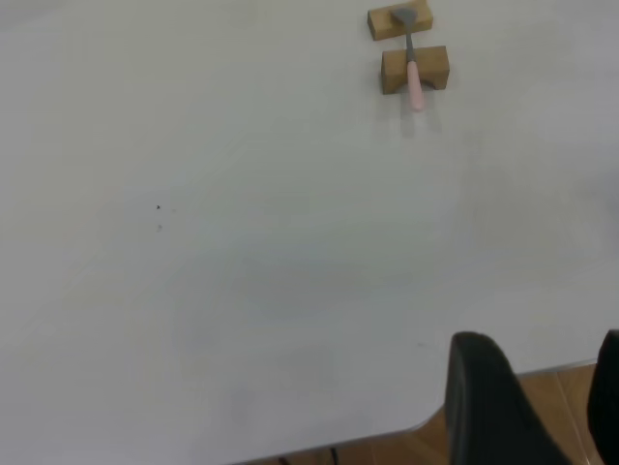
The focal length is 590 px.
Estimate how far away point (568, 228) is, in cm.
50.7
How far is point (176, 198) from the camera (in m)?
0.548
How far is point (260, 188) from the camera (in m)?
0.547
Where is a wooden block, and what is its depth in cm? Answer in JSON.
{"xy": [383, 24], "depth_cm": 60.7}
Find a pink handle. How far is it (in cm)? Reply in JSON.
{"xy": [416, 91], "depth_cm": 54.9}
